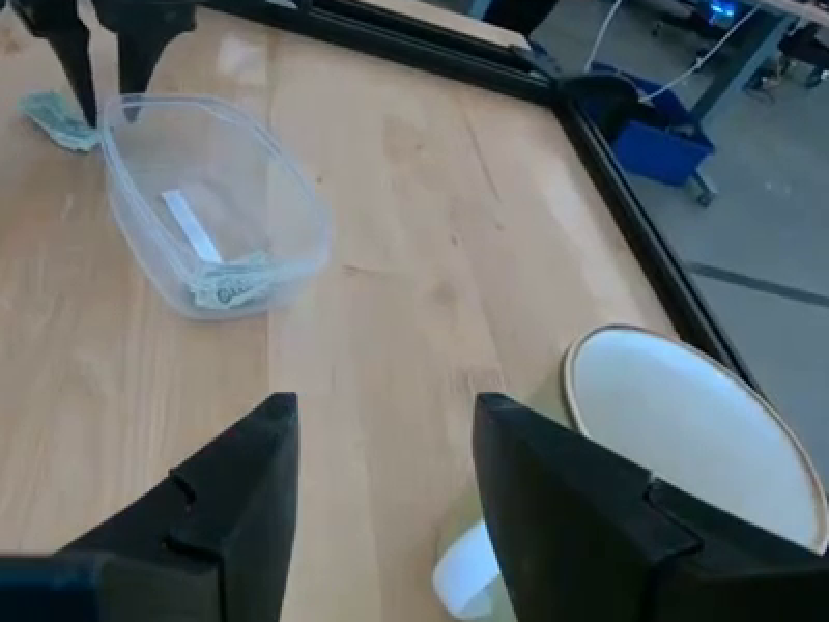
Q: Would the mug at (635,380) be in the half of this photo touching the neighbouring image if the neighbour went on the right?
A: Yes.
Q: A curtain drawn sideways across the camera's view hides the white strip at (175,198) sooner than the mug at (635,380). Was it drawn from the right or left?
A: Left.
Q: Would an on-camera flash light the mug at (635,380) more strongly than the white strip at (175,198)?
A: Yes.
Q: Would a stick that only spans the distance from the camera to the white strip at (175,198) be long enough to touch the mug at (635,380) from the camera?
A: Yes.
